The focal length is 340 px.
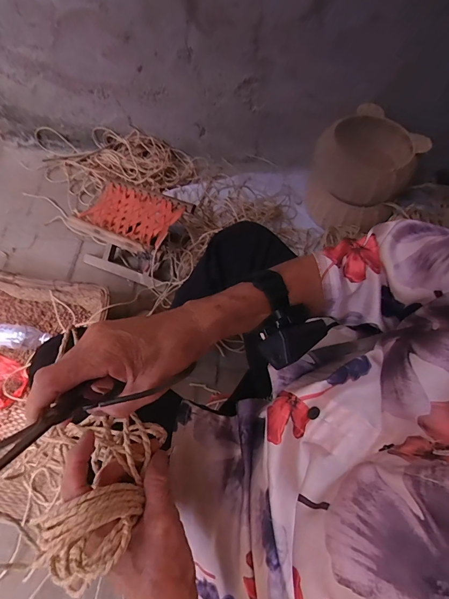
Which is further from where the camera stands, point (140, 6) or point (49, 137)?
point (49, 137)

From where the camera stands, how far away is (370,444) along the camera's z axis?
28.0 cm

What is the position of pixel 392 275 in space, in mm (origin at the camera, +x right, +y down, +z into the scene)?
(157, -22, 315)

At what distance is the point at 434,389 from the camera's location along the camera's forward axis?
0.242 meters

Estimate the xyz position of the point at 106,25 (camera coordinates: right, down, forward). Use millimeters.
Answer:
(-360, -833, 1026)

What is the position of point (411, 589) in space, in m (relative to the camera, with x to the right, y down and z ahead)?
(0.097, 0.150, 0.175)

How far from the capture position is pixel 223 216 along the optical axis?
126.9 cm

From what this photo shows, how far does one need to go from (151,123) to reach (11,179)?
577 mm

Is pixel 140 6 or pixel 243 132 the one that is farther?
pixel 243 132

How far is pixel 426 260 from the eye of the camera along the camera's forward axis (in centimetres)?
29.6

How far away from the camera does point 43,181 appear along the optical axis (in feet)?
4.248

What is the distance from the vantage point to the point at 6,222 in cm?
119.4

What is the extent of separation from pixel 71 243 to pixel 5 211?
31.1cm

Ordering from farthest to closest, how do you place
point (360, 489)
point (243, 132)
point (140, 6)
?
point (243, 132) > point (140, 6) > point (360, 489)

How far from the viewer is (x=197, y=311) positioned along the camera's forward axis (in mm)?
286

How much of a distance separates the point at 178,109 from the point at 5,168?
74.8 cm

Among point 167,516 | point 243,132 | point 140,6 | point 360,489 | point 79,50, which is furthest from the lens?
point 243,132

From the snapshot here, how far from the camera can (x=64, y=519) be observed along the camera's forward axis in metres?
0.237

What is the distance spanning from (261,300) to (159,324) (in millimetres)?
95

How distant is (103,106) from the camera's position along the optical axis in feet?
4.090

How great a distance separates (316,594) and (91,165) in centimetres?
145.4

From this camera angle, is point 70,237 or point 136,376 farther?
point 70,237

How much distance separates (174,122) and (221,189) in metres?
0.312
